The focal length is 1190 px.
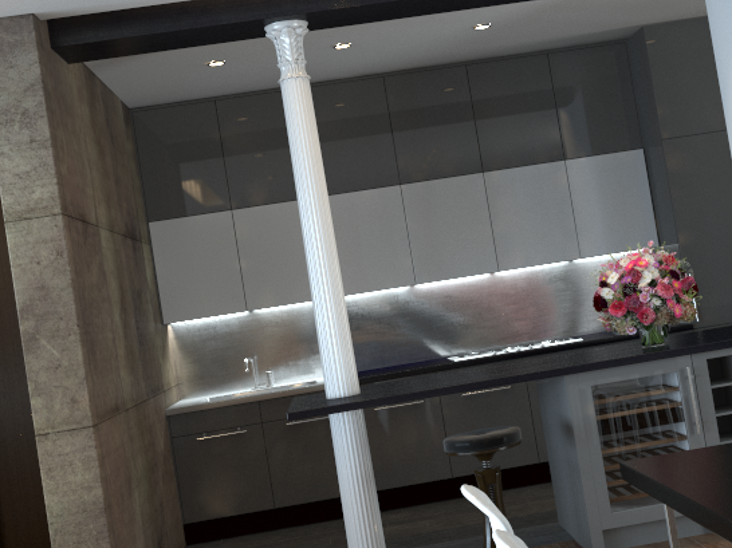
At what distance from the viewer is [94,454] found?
5.65 metres

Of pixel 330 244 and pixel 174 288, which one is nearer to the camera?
pixel 330 244

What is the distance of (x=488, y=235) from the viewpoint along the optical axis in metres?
8.43

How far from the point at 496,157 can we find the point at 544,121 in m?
0.44

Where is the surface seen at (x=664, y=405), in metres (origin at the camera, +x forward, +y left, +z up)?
(5.79, -1.47, -0.65)

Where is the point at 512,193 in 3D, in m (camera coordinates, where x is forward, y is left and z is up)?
(8.45, -1.05, 0.58)

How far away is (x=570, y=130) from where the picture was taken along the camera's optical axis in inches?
334

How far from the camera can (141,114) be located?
8391 mm

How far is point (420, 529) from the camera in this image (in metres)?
7.15

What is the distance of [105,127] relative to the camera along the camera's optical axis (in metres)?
7.26

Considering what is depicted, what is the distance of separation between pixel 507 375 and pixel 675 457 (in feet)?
6.28

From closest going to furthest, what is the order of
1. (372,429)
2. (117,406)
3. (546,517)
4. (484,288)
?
(117,406) < (546,517) < (372,429) < (484,288)

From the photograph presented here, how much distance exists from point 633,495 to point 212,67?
3.69 meters

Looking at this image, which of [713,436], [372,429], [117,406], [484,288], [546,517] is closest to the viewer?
[713,436]

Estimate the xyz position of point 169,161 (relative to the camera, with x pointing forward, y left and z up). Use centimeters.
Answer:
(838, 137, 79)

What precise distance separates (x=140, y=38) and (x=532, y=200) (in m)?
3.41

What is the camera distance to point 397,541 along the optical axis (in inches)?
272

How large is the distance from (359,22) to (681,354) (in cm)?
244

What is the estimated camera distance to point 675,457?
388 cm

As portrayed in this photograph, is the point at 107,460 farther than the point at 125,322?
No

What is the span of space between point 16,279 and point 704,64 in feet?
16.0

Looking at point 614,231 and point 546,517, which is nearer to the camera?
point 546,517

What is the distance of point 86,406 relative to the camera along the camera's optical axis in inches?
223
